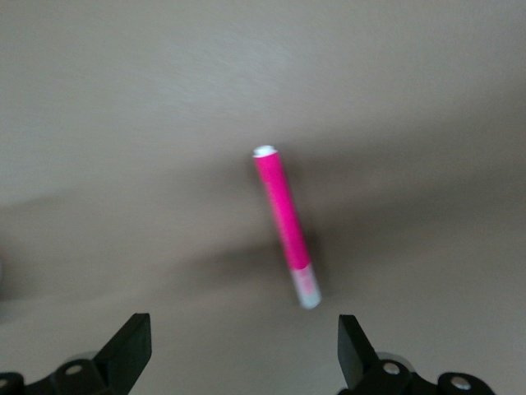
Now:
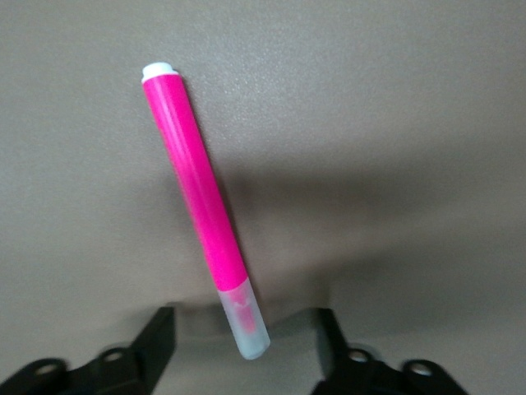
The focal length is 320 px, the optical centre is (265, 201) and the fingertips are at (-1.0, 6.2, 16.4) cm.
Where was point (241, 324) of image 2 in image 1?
[304, 289]
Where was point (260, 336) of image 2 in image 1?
[315, 296]
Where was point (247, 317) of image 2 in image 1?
[308, 285]
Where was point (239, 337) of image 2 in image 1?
[302, 296]
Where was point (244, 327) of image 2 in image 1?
[306, 290]
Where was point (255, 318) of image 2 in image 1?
[313, 286]
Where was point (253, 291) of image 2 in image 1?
[313, 270]
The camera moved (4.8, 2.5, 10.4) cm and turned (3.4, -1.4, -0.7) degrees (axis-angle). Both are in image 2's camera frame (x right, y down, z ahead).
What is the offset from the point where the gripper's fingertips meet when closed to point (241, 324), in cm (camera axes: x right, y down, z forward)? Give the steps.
Match in image 1: (304, 289)
Lens distortion: small
Corrected for the turn = (304, 289) rotated by (-3.4, 1.4, 0.7) degrees = (312, 311)
Disparity in x = 312 - 241 = 71 px
Pixels from centre = 312 - 265 = 47 px
Depth = (focal length × move right - pixels from centre × move ahead) / disparity = (320 × 4.8 - 47 × 10.4) / 71 = (1536 - 488.8) / 71 = 1047.2 / 71 = 14.7 cm
Right of the camera = (x - centre x) × depth / focal length = (241 - 265) × 14.7 / 320 = -1.1 cm
Down from the camera = (y - centre y) × depth / focal length = (324 - 201) × 14.7 / 320 = 5.7 cm
Offset = (right, down, depth) - fingertips = (-1.1, 5.7, 14.7) - (-1.0, 6.2, 16.4) = (-0.1, -0.5, -1.7) cm
Between the fingers? yes
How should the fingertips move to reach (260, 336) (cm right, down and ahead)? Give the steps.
Match in image 1: (315, 296)
Lens distortion: small
Corrected for the turn = (315, 296) rotated by (-3.4, 1.4, 0.7) degrees = (323, 318)
Disparity in x = 323 - 260 = 63 px
Pixels from centre = 323 - 265 = 58 px
Depth = (focal length × move right - pixels from centre × move ahead) / disparity = (320 × 4.8 - 58 × 10.4) / 63 = (1536 - 603.2) / 63 = 932.8 / 63 = 14.8 cm
Right of the camera = (x - centre x) × depth / focal length = (260 - 265) × 14.8 / 320 = -0.2 cm
Down from the camera = (y - centre y) × depth / focal length = (336 - 201) × 14.8 / 320 = 6.2 cm
Offset = (right, down, depth) - fingertips = (-0.2, 6.2, 14.8) - (-1.0, 6.2, 16.4) = (0.8, 0.0, -1.6) cm
Between the fingers? yes
